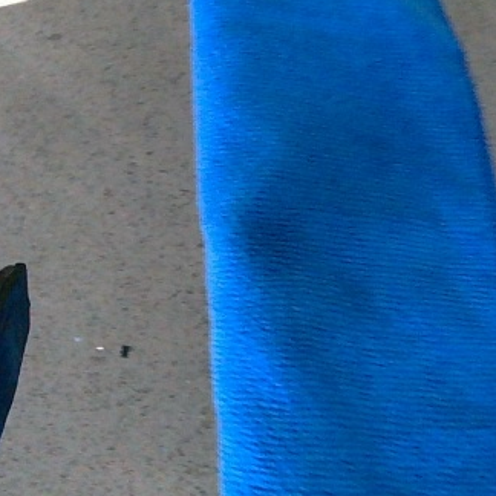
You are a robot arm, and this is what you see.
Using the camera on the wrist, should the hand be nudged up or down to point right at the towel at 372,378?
Down
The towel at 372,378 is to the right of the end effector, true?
Yes
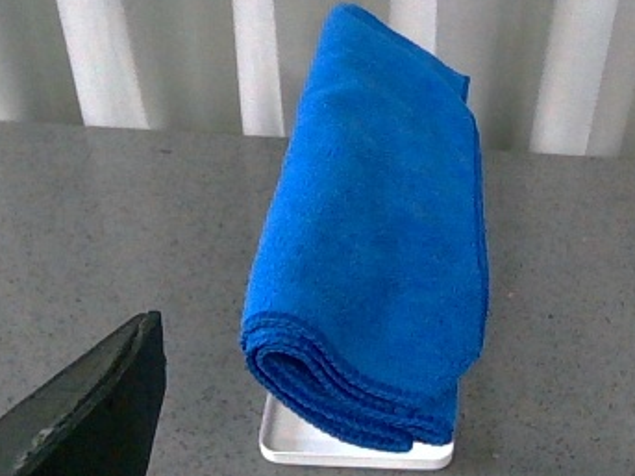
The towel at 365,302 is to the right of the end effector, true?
No
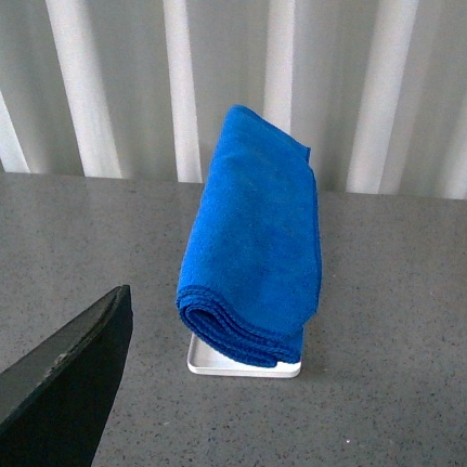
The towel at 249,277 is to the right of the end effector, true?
No
